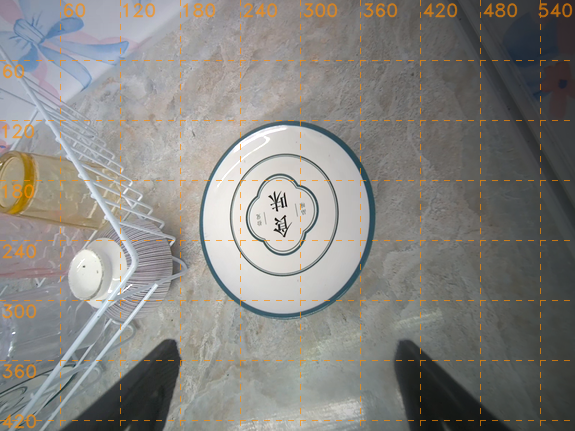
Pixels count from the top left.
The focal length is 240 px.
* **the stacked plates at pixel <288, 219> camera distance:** 9.5 inches
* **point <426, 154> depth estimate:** 9.2 inches
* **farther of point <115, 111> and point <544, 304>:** point <115, 111>
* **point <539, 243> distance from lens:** 8.0 inches
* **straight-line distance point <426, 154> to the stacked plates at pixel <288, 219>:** 5.8 inches
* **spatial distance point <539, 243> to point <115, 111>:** 21.0 inches
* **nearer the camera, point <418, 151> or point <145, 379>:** point <145, 379>
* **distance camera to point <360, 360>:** 9.3 inches
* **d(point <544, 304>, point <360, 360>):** 6.2 inches
